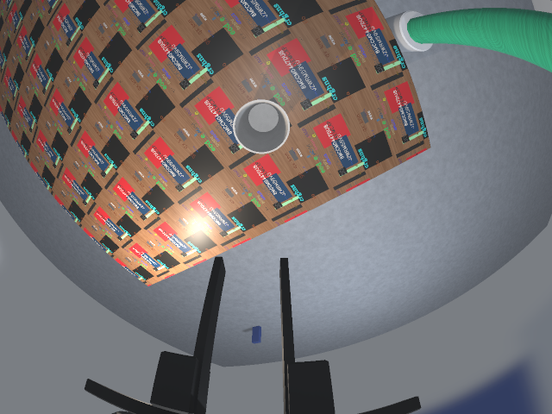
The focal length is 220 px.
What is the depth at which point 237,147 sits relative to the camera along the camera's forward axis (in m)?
0.43

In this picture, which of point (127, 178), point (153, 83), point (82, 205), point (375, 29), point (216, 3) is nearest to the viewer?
point (216, 3)

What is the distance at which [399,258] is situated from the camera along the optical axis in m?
2.04

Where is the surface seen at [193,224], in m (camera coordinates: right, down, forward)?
(-0.218, 0.047, 0.543)

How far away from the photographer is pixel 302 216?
5.523 ft

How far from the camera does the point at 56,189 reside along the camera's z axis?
46.2cm

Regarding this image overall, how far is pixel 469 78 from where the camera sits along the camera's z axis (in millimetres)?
959

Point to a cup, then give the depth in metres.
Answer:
(261,126), 0.399 metres

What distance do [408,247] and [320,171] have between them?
2.02 m

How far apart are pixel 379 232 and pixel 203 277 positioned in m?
1.84

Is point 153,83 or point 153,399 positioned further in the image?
point 153,83

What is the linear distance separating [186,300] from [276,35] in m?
2.89

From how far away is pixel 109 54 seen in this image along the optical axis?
0.28 metres

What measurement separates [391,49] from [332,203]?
1366mm

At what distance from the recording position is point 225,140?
41.7 cm

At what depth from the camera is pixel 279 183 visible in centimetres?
47.7

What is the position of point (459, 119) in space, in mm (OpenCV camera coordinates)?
(1441, -688, 1167)

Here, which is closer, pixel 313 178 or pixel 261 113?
pixel 261 113
